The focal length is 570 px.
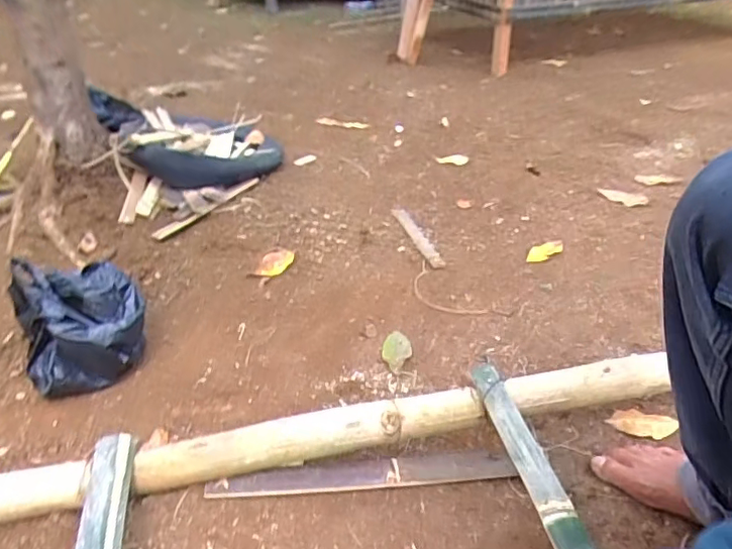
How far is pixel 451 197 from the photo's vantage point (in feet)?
4.34

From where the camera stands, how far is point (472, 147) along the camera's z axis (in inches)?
62.30

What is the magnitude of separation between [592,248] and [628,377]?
0.47m

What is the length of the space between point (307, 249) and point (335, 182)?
362mm

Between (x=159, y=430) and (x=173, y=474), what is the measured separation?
4.23 inches

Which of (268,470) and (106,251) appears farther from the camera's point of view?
(106,251)

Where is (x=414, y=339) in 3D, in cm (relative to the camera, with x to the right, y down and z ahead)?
(7.6, 10.2, 89.5)

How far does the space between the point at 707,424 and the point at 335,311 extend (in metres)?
0.56

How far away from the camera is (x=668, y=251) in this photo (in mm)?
433

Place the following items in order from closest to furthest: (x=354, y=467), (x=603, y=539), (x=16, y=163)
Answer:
(x=603, y=539) < (x=354, y=467) < (x=16, y=163)

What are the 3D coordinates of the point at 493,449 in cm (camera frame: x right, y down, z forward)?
(16.7, 23.0, 74.8)

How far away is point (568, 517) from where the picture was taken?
535 millimetres

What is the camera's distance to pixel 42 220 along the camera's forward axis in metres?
1.05

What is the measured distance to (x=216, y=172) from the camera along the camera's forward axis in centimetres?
112.8

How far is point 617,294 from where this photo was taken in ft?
3.29

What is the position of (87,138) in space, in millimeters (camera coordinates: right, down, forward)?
(-550, -268, 1127)

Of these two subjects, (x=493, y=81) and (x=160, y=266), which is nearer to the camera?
(x=160, y=266)

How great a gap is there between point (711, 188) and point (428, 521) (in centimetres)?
45.5

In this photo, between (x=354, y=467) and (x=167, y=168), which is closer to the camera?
(x=354, y=467)

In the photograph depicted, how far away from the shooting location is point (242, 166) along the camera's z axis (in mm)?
1147

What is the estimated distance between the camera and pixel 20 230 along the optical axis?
1.05 m

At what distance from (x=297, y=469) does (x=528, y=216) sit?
2.588 feet

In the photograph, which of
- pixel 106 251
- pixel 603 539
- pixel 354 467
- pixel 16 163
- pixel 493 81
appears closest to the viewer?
pixel 603 539
